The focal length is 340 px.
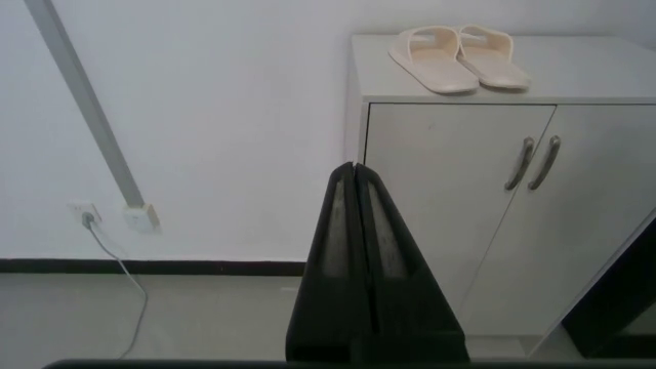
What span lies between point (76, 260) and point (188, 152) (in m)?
0.462

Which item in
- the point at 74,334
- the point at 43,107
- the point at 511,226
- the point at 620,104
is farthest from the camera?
the point at 74,334

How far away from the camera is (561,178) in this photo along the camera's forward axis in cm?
40.1

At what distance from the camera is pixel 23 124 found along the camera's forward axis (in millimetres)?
578

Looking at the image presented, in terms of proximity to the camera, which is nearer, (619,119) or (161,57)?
(619,119)

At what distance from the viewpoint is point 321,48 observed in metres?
0.512

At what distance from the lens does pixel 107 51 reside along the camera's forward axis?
1.663 ft

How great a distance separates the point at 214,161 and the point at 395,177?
15.03 inches

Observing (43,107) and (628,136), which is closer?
(628,136)

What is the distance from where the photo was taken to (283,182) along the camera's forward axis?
0.666 metres

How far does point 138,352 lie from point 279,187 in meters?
0.466

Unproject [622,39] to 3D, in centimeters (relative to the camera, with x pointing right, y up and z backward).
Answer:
(46.8, 23.5, -51.0)

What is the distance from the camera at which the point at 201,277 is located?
0.835m

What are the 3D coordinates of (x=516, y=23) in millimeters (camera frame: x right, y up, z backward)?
(296, 256, -502)

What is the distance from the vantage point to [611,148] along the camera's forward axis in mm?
377

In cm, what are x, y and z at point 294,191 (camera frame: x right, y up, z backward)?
(-6.0, -0.3, -68.0)

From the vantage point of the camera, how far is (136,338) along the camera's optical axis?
0.725 meters

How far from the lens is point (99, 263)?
80.8cm

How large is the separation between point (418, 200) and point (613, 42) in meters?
0.407

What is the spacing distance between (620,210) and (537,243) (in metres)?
0.111

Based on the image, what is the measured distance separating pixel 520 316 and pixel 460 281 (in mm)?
186

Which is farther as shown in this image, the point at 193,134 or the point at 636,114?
the point at 193,134

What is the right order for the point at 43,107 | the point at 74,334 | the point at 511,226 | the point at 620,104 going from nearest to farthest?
the point at 620,104 → the point at 511,226 → the point at 43,107 → the point at 74,334
